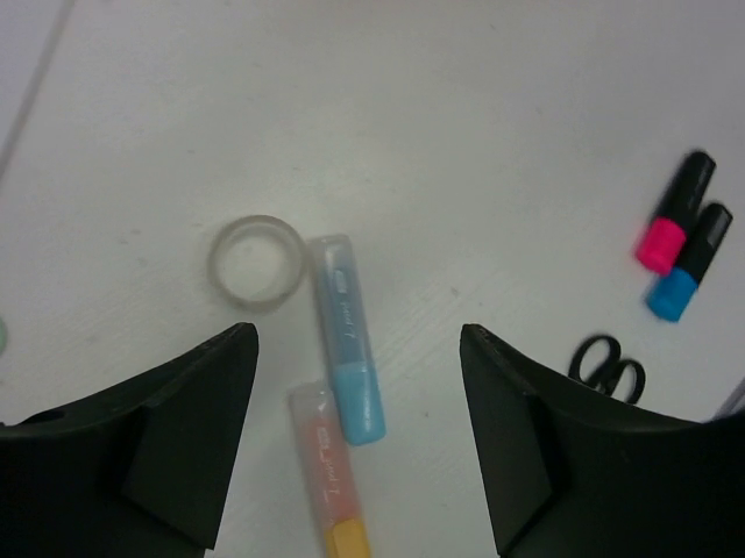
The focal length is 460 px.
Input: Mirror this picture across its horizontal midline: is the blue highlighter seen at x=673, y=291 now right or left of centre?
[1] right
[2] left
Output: [1] right
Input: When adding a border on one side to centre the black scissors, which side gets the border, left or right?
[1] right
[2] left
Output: [1] right
